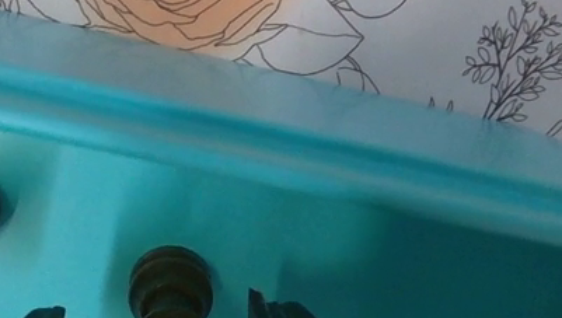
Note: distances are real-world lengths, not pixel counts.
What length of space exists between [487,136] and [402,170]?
5.0cm

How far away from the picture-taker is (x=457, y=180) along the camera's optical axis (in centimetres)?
5.9

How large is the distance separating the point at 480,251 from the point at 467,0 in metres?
0.05

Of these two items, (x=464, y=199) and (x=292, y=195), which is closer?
(x=464, y=199)

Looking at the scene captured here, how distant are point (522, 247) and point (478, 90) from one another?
3.2 centimetres

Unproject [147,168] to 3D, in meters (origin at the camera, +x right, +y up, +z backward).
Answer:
(-0.024, -0.002, -0.107)

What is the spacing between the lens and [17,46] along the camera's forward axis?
0.07 meters

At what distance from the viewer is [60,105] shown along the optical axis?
0.158ft

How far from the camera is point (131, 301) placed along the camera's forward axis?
0.11 m

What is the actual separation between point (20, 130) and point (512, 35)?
0.312 feet

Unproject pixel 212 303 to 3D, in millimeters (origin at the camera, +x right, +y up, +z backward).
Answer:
(-13, -26, -111)

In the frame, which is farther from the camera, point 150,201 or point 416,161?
point 150,201

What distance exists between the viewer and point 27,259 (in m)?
0.11

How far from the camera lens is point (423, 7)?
111 millimetres

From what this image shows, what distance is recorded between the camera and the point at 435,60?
11.4cm

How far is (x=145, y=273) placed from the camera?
106mm

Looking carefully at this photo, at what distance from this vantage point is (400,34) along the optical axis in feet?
0.36

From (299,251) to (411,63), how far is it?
40mm

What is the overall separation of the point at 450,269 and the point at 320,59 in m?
0.05

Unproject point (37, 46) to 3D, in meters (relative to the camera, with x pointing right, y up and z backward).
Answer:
(-0.032, 0.015, -0.075)

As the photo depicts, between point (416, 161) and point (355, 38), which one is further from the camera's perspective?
point (355, 38)
